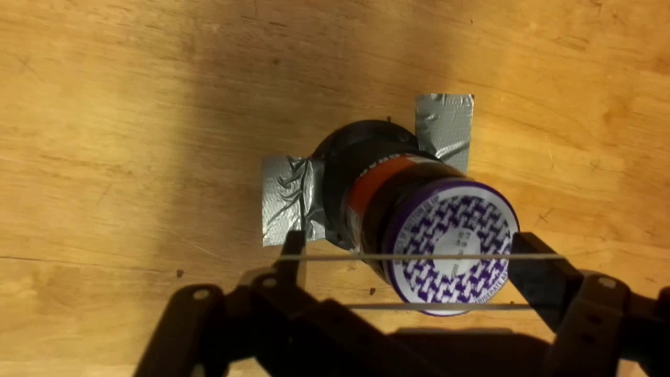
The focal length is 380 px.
Depth estimate for the lid at (455, 231), please.
a) 17 cm
b) 37 cm
c) 8 cm
=> a) 17 cm
For this image, determine the depth of the spot at (356, 161).
a) 73 cm
b) 124 cm
c) 25 cm
d) 42 cm
=> c) 25 cm
What's the as-the-crow-flies distance from the lid at (455, 231) to the spot at (626, 148)?
a) 28 cm
b) 13 cm
=> a) 28 cm
Looking at this photo, what's the depth of the spot at (298, 221)?
a) 103 cm
b) 55 cm
c) 30 cm
=> c) 30 cm
Quick one: depth of the spot at (38, 278)?
a) 16 cm
b) 43 cm
c) 27 cm
d) 10 cm
=> c) 27 cm
Tell me the distance from the camera to the spot at (297, 208).
a) 109 cm
b) 45 cm
c) 70 cm
d) 29 cm
=> d) 29 cm
How much larger is the depth of the spot at (626, 148) than that of the spot at (189, 232)?
a) 30 cm
b) 11 cm
c) 7 cm
d) 18 cm
=> c) 7 cm
